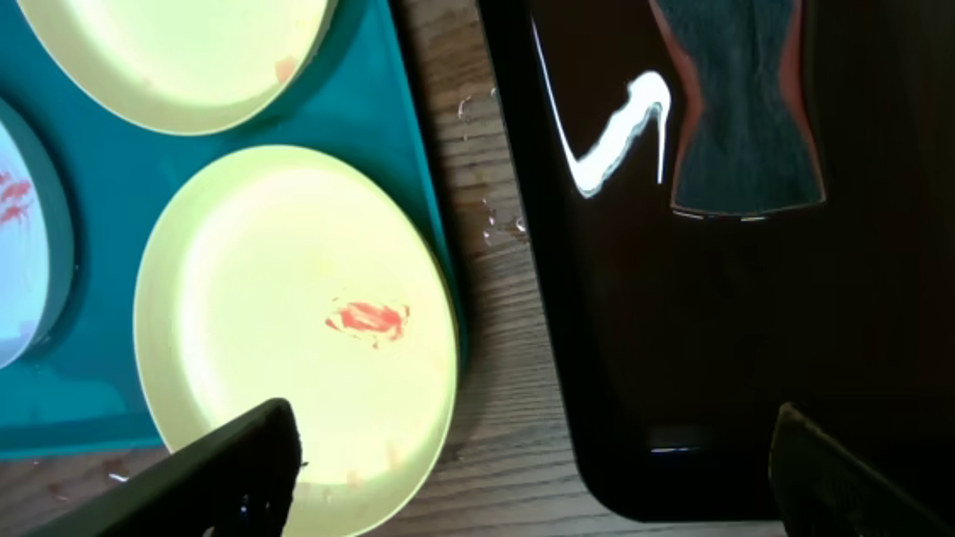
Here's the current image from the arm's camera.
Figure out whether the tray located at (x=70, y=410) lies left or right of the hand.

Left, I think.

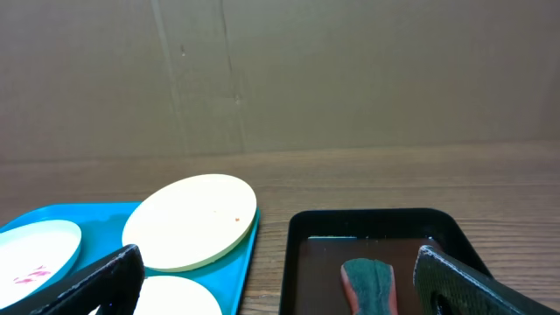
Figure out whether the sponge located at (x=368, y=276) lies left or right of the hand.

Right, I think.

